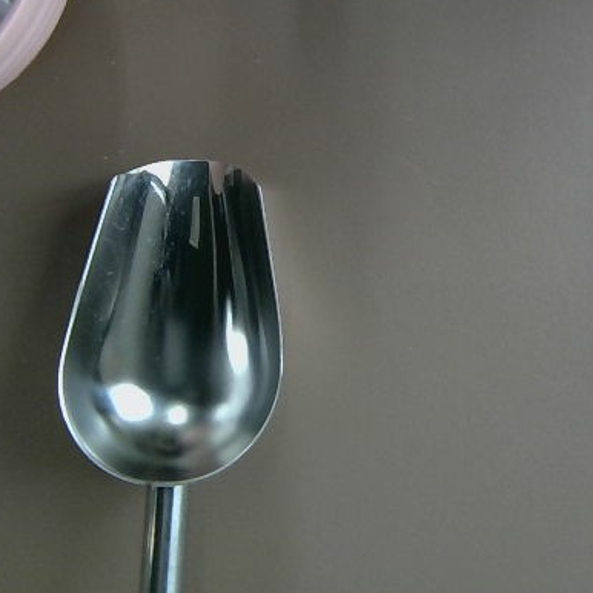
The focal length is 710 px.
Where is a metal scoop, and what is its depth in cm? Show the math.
Position in the image: (171, 358)
Edges: (63, 347), (275, 400)
Apparent size = √((275 - 63)² + (400 - 347)²) = 219 px
Physical size ≈ 9.7 cm
Depth = focal length × physical size / apparent size = 710 × 9.7 / 219 = 31.4 cm
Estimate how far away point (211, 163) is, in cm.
34.6
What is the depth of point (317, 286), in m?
0.35
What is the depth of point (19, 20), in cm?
26.1
